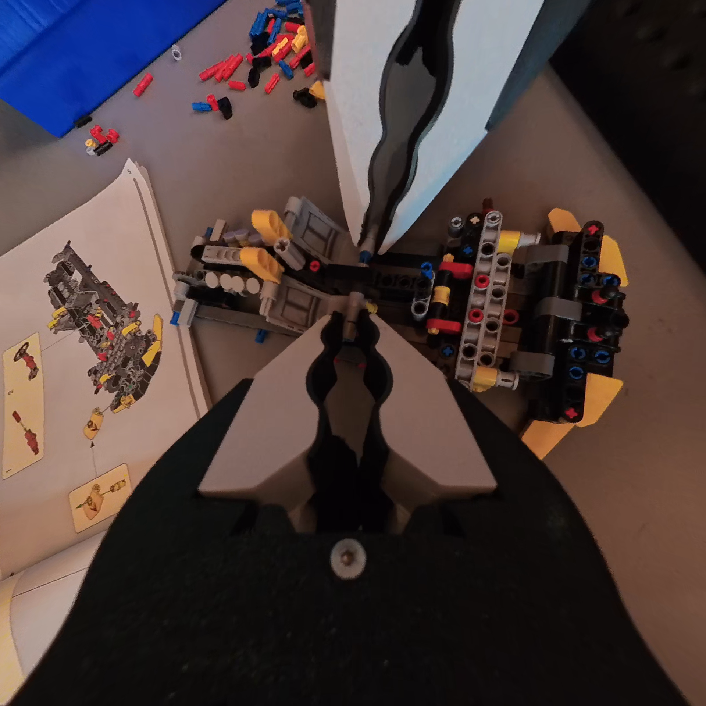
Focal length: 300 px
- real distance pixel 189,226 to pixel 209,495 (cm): 21
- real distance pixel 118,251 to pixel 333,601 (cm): 27
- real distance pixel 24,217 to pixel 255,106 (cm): 23
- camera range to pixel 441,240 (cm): 17
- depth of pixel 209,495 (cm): 6
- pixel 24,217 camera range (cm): 26
